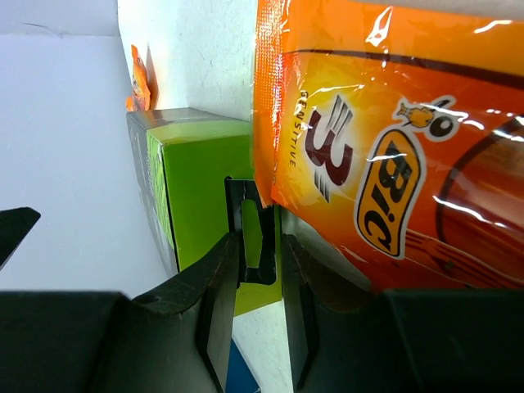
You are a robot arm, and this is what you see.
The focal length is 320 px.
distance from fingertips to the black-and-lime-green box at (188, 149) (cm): 4.9
